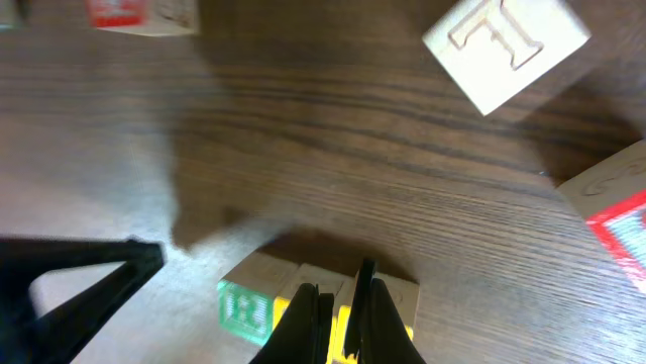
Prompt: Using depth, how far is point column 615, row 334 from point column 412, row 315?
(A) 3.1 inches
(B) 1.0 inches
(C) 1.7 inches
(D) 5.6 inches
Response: A

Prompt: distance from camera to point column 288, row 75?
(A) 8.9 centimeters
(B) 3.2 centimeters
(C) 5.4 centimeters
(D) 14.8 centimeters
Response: D

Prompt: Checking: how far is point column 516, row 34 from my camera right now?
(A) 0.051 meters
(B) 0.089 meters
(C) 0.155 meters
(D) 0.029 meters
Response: B

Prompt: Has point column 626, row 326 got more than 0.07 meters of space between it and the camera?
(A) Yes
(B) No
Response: A

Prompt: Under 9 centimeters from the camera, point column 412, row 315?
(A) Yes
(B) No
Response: B

